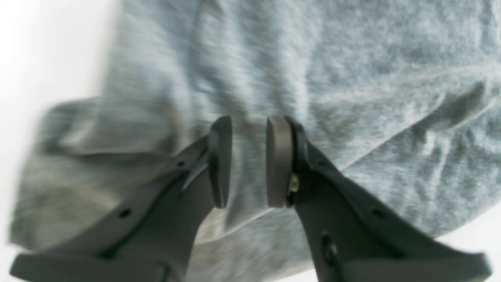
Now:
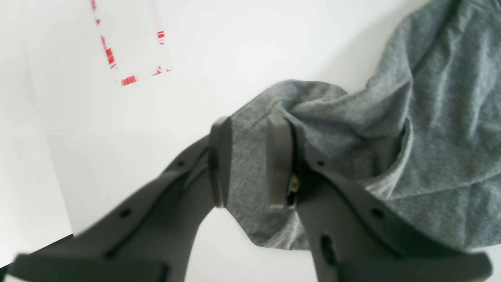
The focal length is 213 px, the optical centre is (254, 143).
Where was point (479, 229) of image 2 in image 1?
hidden
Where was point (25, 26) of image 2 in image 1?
out of view
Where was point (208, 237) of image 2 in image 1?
out of view
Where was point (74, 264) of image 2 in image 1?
on the gripper
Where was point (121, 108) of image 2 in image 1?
out of view
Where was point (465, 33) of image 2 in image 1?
out of view
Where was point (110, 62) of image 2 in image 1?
out of view
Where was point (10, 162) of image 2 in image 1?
out of view
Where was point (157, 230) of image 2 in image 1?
on the gripper
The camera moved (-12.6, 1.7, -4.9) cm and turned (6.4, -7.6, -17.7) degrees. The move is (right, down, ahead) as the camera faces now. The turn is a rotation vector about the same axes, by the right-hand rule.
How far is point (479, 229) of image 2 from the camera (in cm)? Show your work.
Match in image 1: hidden, so can't triangulate
Depth ~ 16.8 cm
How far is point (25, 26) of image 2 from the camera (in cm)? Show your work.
Match in image 1: out of view, so can't triangulate
Depth ~ 29.8 cm
